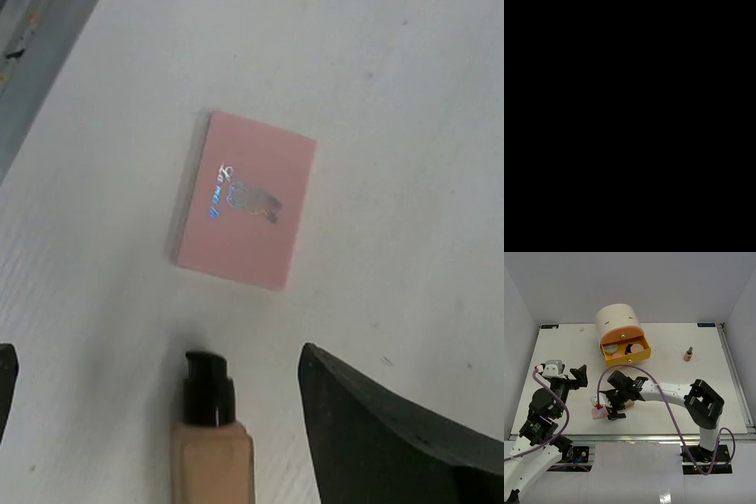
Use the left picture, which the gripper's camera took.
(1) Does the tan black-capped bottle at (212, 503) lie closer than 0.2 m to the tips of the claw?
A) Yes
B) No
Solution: A
